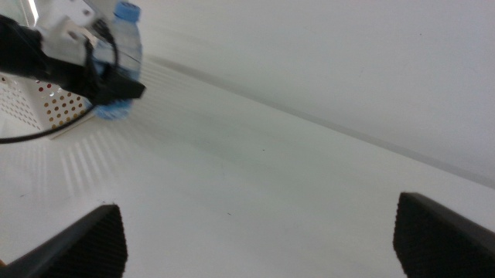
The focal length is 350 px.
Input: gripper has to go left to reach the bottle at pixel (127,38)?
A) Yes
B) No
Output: A) Yes
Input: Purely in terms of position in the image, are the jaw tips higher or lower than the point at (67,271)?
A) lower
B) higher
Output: B) higher
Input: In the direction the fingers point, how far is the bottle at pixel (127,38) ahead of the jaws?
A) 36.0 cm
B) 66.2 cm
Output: A) 36.0 cm
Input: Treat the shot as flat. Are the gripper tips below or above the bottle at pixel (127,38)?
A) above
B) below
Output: B) below
